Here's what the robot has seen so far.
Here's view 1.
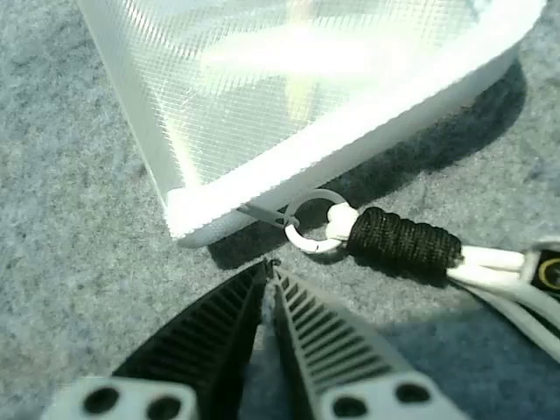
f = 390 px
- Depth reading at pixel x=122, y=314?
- Approx. 150 mm.
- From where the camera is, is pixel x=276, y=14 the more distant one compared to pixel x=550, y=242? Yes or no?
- Yes.
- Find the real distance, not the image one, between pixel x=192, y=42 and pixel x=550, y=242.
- Approx. 141 mm.
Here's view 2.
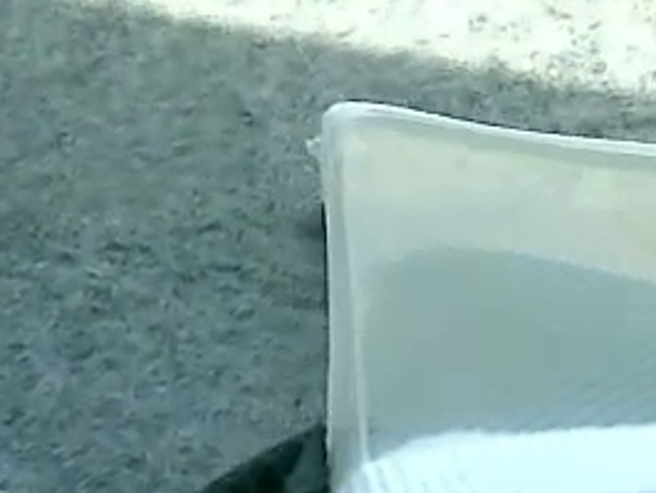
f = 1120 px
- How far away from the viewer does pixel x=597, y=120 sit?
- Approx. 317 mm.
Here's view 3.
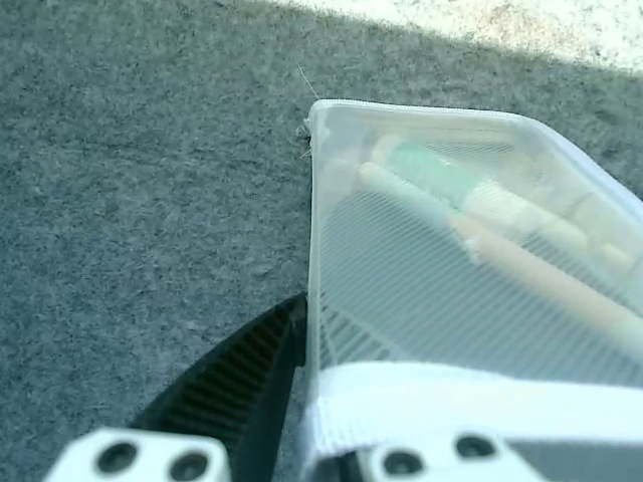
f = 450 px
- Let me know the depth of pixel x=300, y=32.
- Approx. 261 mm.
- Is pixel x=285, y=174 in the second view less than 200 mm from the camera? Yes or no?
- No.
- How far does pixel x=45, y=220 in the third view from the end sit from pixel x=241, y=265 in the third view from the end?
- Approx. 86 mm.
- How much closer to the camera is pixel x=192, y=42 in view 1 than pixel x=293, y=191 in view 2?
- 155 mm.
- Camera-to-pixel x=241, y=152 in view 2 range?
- Approx. 317 mm.
